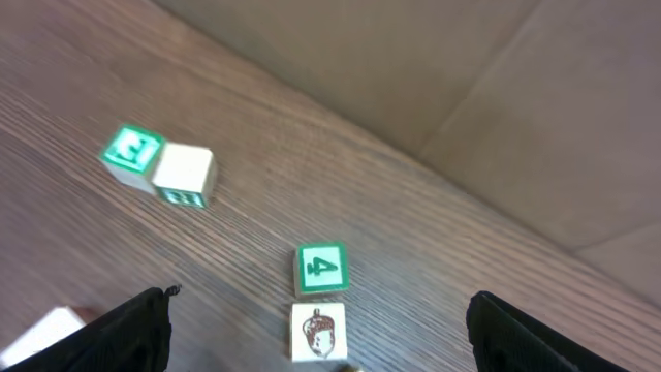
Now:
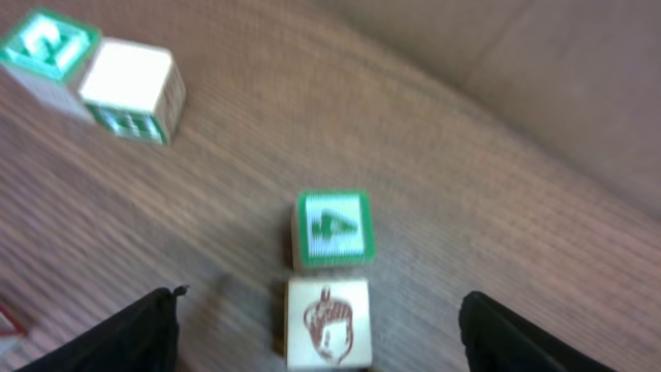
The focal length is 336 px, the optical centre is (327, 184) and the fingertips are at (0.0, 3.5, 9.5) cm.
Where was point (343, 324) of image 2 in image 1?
[328, 331]
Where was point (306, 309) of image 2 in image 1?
[304, 322]
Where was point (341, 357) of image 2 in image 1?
[327, 353]
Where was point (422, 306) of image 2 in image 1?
[387, 319]
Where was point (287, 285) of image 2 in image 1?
[291, 307]
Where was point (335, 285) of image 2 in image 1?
[323, 306]
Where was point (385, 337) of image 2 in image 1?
[360, 342]
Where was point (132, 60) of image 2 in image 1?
[186, 156]
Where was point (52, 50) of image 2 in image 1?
[135, 152]
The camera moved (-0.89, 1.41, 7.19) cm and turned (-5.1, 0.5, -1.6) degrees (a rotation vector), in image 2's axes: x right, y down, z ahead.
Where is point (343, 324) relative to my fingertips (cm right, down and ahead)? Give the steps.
Same point in image 1: (328, 331)
Lens distortion: small
With the camera's turn undone = (328, 331) rotated by (5.1, -0.5, 1.6) degrees = (322, 297)
Shift in y = 297 - 324 = -27 px
Pixels from centre = 297 - 184 = 113 px
Depth = (focal length × move down - pixels from centre × move ahead) / shift = (336 × 1.41 - 113 × 7.19) / (-27) = (473.76 - 812.47) / (-27) = -338.71 / (-27) = 12.5 cm
Right of the camera = (x - centre x) × depth / focal length = (343 - 327) × 12.5 / 336 = 0.6 cm
Down from the camera = (y - centre y) × depth / focal length = (324 - 184) × 12.5 / 336 = 5.2 cm
Offset = (right, down, depth) - fingertips = (0.6, 5.2, 12.5) - (0.0, 3.5, 9.5) = (0.6, 1.7, 3.0) cm
Would the fingertips close on that exact spot? no
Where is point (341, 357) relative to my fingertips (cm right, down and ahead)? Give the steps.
Same point in image 1: (327, 353)
Lens distortion: small
With the camera's turn undone = (327, 353) rotated by (5.1, -0.5, 1.6) degrees = (320, 317)
Shift in y = 317 - 357 = -40 px
Pixels from centre = 317 - 184 = 133 px
Depth = (focal length × move down - pixels from centre × move ahead) / shift = (336 × 1.41 - 133 × 7.19) / (-40) = (473.76 - 956.27) / (-40) = -482.51 / (-40) = 12.1 cm
Right of the camera = (x - centre x) × depth / focal length = (341 - 327) × 12.1 / 336 = 0.5 cm
Down from the camera = (y - centre y) × depth / focal length = (357 - 184) × 12.1 / 336 = 6.2 cm
Offset = (right, down, depth) - fingertips = (0.5, 6.2, 12.1) - (0.0, 3.5, 9.5) = (0.5, 2.7, 2.6) cm
Would the fingertips close on that exact spot? no
